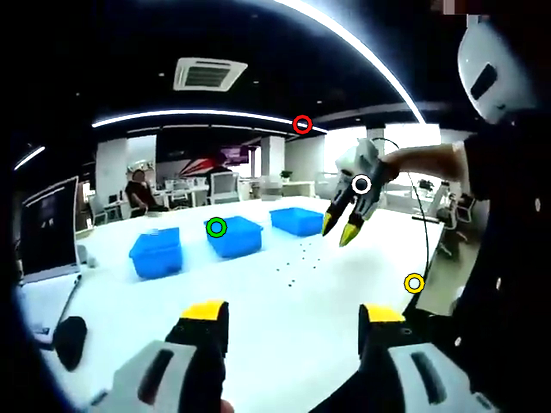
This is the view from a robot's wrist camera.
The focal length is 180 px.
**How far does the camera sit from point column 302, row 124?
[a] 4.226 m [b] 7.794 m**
a

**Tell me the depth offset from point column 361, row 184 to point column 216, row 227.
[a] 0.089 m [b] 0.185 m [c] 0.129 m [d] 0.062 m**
b

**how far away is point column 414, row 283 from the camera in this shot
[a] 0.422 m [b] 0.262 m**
b

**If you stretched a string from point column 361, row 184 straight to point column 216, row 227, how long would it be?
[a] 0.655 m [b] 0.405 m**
b

